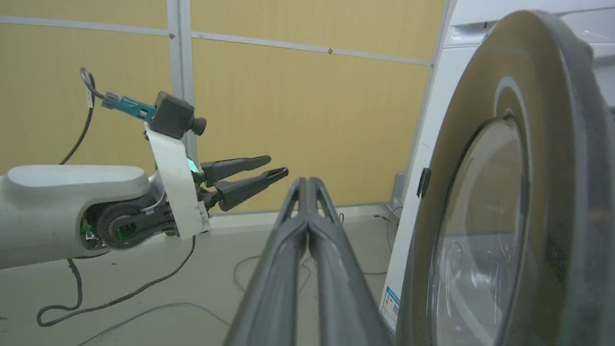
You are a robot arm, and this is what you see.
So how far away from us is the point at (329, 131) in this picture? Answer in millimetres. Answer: Somewhere near 1108mm.
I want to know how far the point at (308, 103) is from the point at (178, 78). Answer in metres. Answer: Somewhere around 0.487m.
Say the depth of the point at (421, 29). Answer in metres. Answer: I'd say 1.074m.
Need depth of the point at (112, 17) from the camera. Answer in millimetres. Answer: Roughly 732mm.
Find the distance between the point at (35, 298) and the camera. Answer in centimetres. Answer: I'd say 65.8cm.
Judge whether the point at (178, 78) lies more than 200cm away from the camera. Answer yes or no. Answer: No
